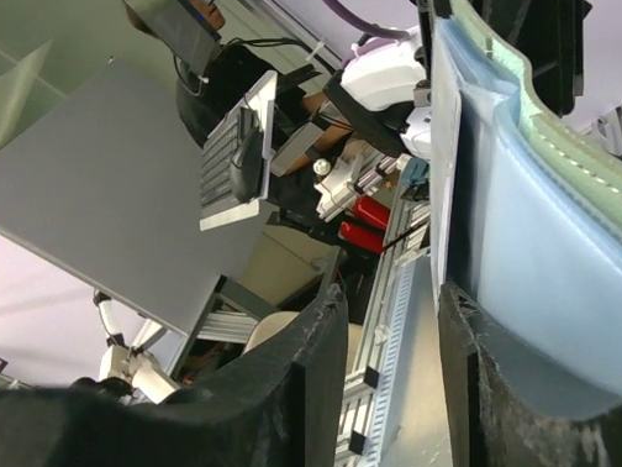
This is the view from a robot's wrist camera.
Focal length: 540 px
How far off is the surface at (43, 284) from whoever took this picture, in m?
Somewhere near 3.147 m.
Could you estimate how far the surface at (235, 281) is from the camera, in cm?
243.0 cm from the camera.
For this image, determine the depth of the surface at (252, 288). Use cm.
Close to 320.7 cm.
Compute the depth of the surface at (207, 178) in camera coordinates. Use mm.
Its depth is about 1017 mm.
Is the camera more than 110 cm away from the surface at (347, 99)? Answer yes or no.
no
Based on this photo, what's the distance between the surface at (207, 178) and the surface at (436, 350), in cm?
About 52.3 cm apart.
